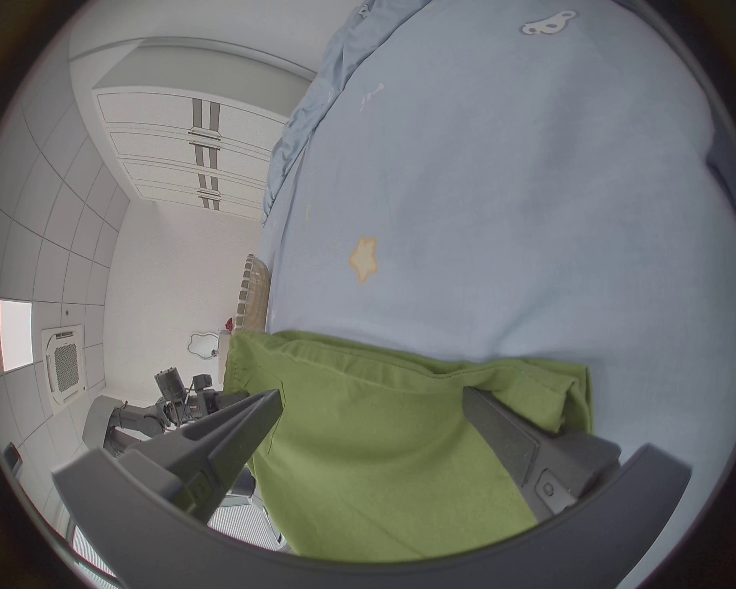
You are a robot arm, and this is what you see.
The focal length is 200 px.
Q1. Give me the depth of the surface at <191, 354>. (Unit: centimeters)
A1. 255.0 centimeters

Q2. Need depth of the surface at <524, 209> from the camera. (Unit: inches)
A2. 2.5 inches

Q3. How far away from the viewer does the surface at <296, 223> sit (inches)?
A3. 14.3 inches

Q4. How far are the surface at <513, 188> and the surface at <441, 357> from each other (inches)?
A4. 3.3 inches

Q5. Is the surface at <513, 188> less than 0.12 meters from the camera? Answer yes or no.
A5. yes

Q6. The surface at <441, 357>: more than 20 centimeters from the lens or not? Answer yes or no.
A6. no

